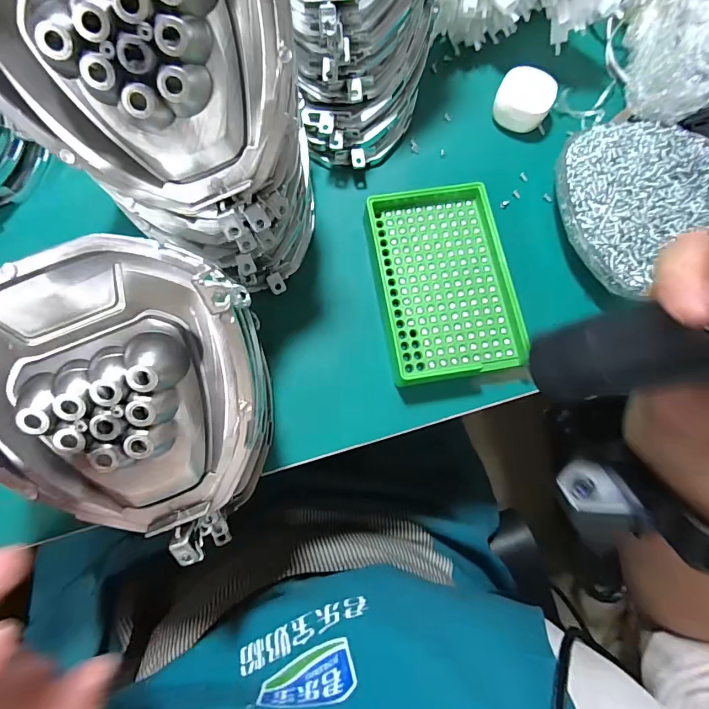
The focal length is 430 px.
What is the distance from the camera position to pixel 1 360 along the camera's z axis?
187 mm

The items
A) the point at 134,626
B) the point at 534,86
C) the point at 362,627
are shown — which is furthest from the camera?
the point at 134,626

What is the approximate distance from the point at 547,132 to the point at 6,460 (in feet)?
1.42

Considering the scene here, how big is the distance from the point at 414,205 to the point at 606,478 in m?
0.22

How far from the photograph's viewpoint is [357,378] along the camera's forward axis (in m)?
0.31

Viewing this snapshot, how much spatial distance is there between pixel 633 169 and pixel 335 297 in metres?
0.23

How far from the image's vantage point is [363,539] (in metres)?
0.45

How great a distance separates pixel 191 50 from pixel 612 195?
11.49 inches

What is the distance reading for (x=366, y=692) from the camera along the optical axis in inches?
9.94

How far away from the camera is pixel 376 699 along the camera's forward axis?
0.815 ft

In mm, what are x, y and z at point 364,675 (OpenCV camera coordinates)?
(6, 181, 260)

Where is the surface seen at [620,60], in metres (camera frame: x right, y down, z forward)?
(0.238, -0.263, 0.366)

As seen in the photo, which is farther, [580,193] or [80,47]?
[580,193]

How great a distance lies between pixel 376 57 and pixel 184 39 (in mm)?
178

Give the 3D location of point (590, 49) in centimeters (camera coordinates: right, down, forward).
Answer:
(21.5, -27.9, 37.2)

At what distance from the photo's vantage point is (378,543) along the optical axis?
443mm

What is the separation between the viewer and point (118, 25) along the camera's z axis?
0.15m

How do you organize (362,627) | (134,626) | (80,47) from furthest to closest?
(134,626), (362,627), (80,47)

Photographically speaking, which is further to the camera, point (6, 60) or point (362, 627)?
point (362, 627)

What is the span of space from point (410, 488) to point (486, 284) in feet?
0.91

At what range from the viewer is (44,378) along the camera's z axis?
0.18m

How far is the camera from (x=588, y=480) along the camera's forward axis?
0.21m
